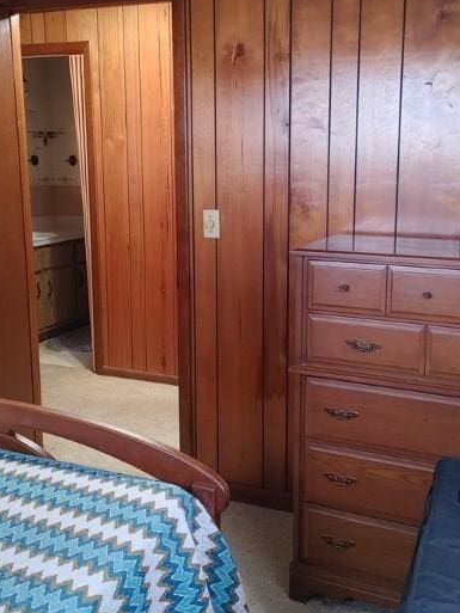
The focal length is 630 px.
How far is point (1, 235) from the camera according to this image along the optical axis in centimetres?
294

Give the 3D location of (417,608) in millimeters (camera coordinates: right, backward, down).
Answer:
(264, -897, 423)

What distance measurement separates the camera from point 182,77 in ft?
8.45

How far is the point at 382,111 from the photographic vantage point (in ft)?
7.46

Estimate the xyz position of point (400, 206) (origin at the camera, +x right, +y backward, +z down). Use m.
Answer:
(0.64, -2.31, -0.38)

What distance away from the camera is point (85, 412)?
3.76m

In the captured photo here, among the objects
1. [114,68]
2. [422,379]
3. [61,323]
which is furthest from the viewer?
[61,323]

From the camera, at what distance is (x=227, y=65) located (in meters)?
2.49

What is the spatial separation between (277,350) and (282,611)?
0.96 meters

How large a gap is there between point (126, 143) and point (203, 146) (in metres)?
1.54

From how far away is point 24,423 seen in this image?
1748mm

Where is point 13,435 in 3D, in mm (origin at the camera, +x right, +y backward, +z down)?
(-622, -1853, 369)

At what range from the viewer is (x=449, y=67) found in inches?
84.4

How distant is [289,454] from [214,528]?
4.17 ft

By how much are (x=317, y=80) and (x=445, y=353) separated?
1.17 meters

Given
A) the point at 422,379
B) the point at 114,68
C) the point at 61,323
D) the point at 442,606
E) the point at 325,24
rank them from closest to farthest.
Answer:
the point at 442,606, the point at 422,379, the point at 325,24, the point at 114,68, the point at 61,323

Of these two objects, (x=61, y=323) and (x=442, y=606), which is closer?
(x=442, y=606)

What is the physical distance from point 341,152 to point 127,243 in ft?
6.93

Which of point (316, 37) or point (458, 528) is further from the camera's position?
point (316, 37)

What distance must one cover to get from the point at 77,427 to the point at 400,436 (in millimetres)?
971

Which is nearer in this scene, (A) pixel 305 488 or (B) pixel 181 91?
(A) pixel 305 488

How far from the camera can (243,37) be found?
2439 millimetres

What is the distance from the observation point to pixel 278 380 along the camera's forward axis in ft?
8.73
